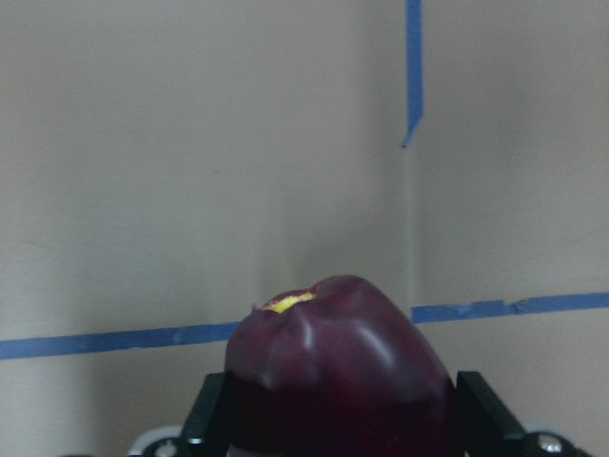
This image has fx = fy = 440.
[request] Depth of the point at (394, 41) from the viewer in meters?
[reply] 0.255 meters
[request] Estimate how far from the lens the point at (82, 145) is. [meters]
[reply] 0.234 meters
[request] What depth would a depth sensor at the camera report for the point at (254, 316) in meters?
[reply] 0.173 meters
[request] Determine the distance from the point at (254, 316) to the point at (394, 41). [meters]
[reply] 0.179 meters
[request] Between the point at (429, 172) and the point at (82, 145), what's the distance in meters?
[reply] 0.193 meters
